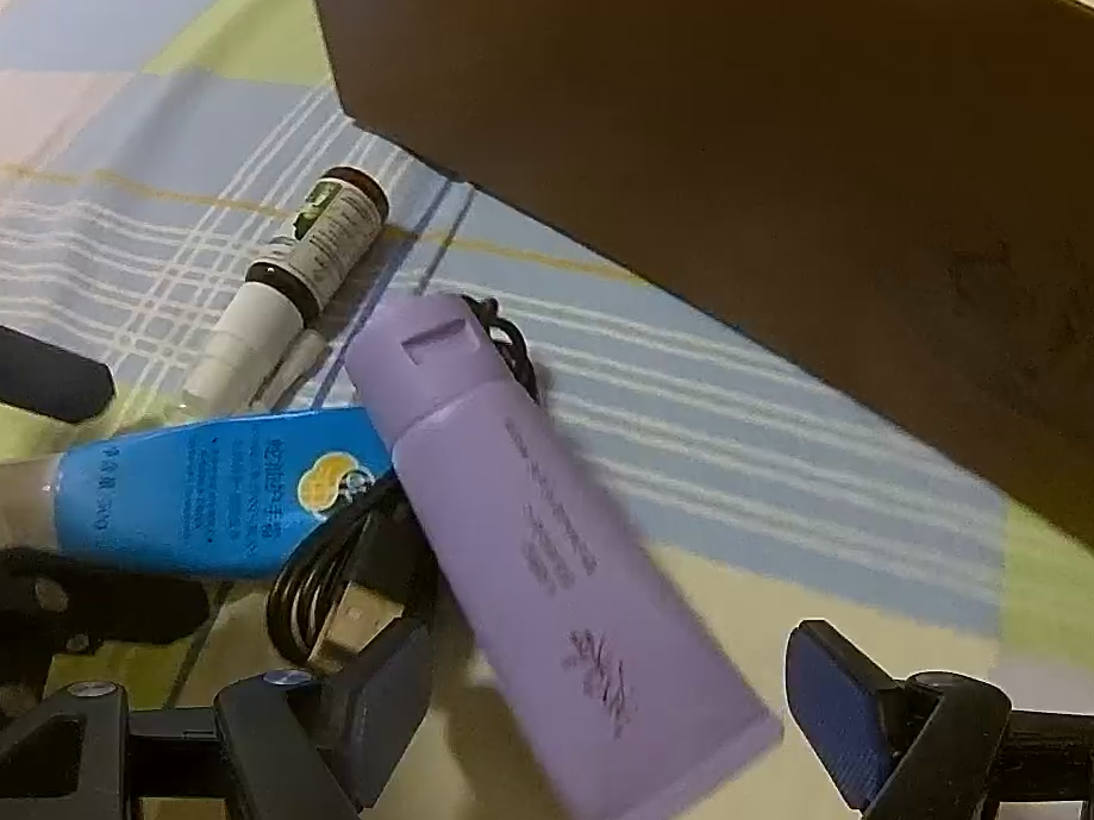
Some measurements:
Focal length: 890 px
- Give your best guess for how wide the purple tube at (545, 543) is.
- 36 mm
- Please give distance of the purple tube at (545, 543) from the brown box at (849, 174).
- 92 mm
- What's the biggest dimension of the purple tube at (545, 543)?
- 111 mm
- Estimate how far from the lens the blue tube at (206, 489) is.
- 190 mm
